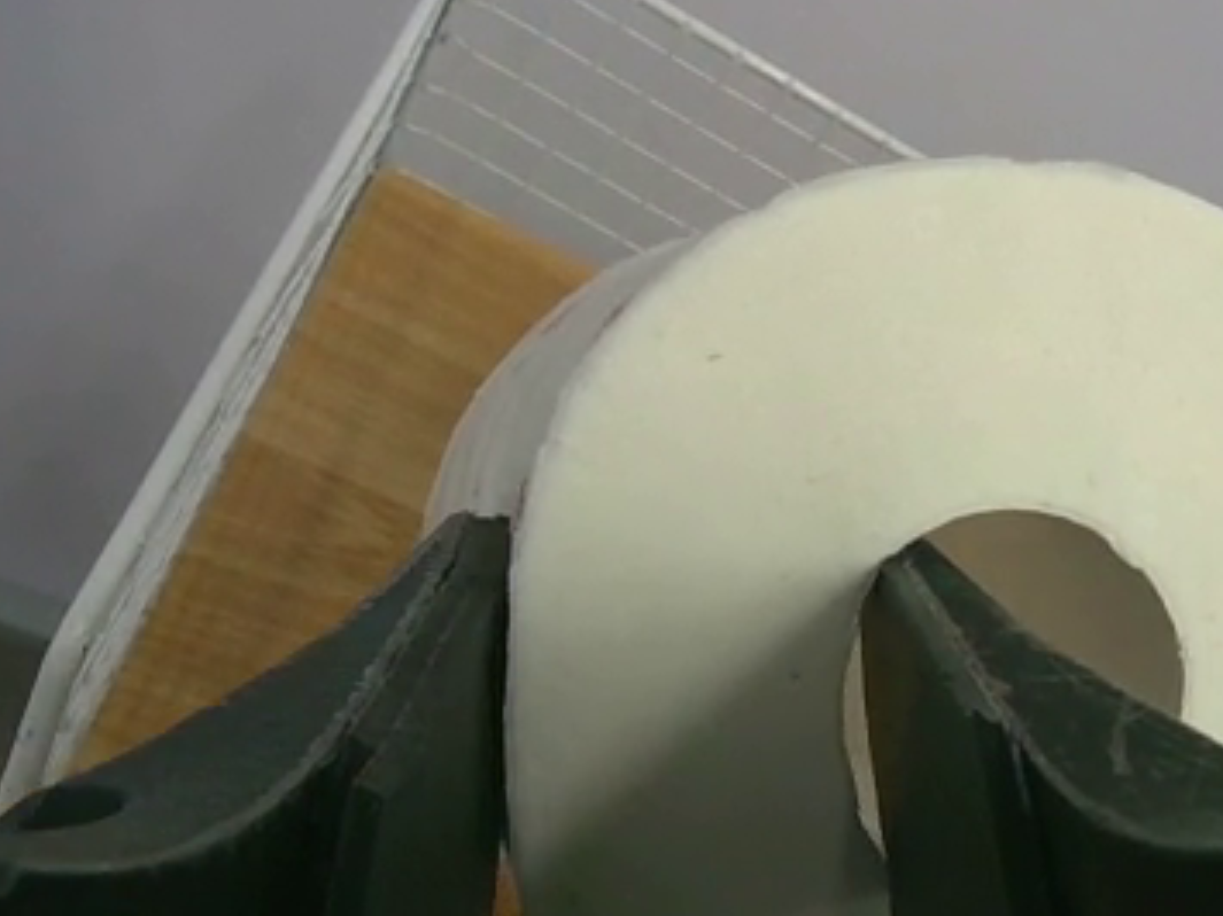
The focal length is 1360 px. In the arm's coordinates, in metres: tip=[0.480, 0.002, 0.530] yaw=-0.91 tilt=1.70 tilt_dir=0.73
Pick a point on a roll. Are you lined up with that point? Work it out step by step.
Roll: pixel (1066, 359)
Where the gripper would land if lowered vertically: (689, 548)
Gap right in the picture ≈ 0.017 m
Gap up in the picture ≈ -0.002 m
Picture right, in the arm's axes = (cos(yaw), sin(yaw)) = (cos(-0.91), sin(-0.91)) = (0.614, -0.790)
Picture up, in the arm's axes = (-sin(yaw), cos(yaw)) = (0.790, 0.614)
Move = gap right × picture right + gap up × picture up = 0.017 × (0.614, -0.790) + (-0.002) × (0.790, 0.614) = (0.009, -0.015) m
New position = tip + move = (0.480, 0.002) + (0.009, -0.015) = (0.489, -0.013) m
Length of the move = √(0.009² + (-0.015)²) = 0.017 m
Lined up (within 0.02 m)? 0.017 < 0.02, so yes
